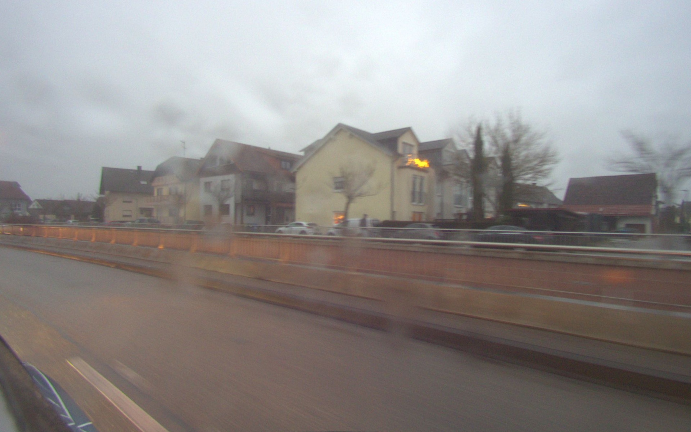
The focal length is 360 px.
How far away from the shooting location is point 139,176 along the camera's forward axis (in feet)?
237

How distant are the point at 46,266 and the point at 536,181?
28.9 meters

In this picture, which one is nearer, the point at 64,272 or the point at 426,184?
the point at 64,272

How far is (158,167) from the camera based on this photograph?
50.0m

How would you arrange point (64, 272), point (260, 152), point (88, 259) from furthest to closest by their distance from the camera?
point (260, 152) > point (88, 259) > point (64, 272)

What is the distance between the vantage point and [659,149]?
1121 centimetres

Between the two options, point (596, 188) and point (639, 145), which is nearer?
point (639, 145)

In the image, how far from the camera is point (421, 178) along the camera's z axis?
29351 mm

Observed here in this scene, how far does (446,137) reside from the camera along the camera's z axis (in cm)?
2785

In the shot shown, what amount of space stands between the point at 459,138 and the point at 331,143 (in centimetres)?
1051

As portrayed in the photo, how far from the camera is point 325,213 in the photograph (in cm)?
3123

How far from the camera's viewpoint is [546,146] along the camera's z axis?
25160 mm

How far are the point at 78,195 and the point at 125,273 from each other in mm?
41320

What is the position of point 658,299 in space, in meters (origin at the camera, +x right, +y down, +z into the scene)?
(8.93, 2.31, 10.06)

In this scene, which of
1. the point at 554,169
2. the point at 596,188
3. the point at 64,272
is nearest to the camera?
the point at 64,272

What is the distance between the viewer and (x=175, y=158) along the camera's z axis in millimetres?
50330

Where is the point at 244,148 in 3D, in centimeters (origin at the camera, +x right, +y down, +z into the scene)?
(-1142, -765, 4295)

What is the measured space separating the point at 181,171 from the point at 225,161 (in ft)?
37.0

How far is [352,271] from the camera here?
17.1 metres

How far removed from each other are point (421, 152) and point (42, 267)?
2872cm

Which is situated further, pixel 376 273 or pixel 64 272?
pixel 376 273

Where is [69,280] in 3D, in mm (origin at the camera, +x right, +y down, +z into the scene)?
(-6692, 1588, 8871)

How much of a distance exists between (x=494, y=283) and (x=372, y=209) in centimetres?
1596
